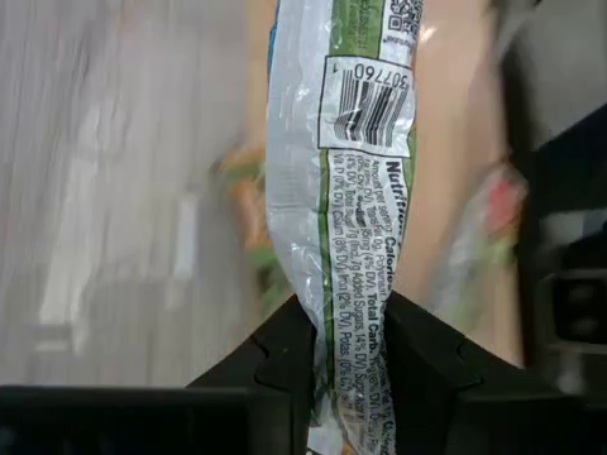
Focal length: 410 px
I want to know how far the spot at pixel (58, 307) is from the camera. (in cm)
~17 cm.
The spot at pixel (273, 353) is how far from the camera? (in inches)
~3 in.
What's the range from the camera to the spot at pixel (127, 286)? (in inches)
~7 in.
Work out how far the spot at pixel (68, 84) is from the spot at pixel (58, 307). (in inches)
~4 in.
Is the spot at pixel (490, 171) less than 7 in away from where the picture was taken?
No.
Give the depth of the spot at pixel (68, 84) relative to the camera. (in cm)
~18 cm.
